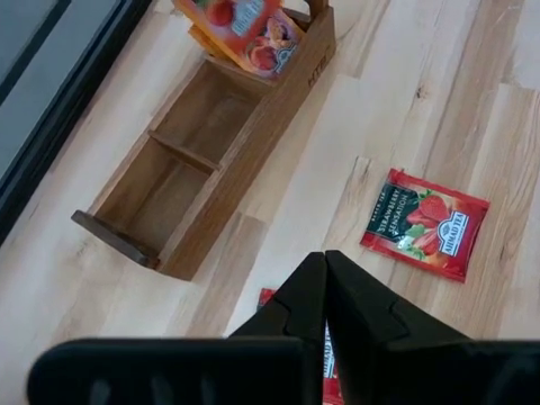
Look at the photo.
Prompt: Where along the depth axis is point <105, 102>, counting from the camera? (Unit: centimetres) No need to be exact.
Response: 37 centimetres or so.

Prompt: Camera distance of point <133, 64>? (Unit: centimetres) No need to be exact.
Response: I'd estimate 38 centimetres.

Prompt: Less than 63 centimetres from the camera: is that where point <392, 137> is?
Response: Yes.

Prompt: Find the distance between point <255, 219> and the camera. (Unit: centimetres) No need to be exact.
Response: Close to 30 centimetres.

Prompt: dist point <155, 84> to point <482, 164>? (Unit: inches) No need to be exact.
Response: Somewhere around 12 inches.

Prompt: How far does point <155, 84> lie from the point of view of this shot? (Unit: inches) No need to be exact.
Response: I'd estimate 14 inches.

